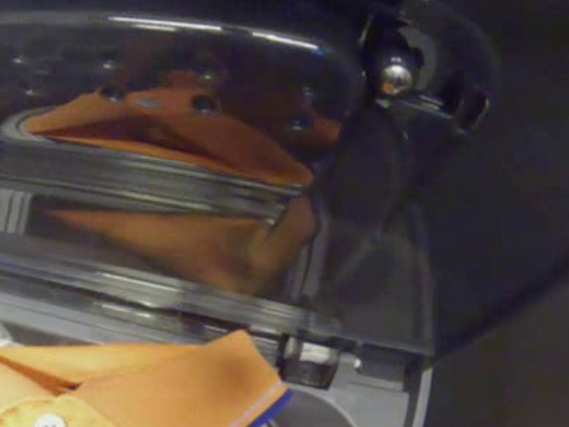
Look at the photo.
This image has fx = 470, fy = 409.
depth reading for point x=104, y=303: 20.6 centimetres.
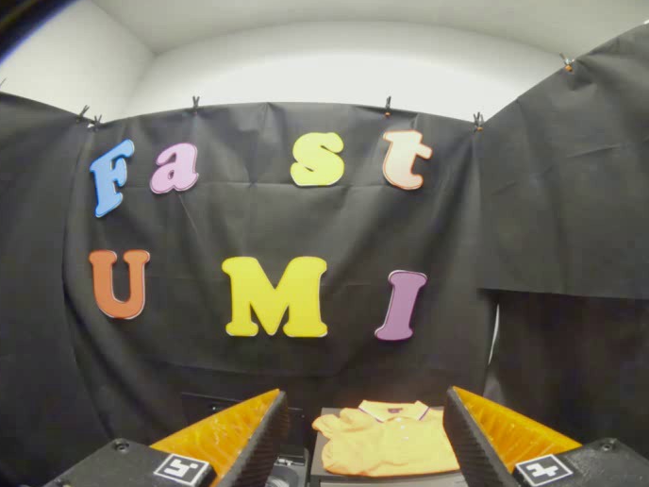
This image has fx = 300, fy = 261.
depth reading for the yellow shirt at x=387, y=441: 49.4 centimetres.
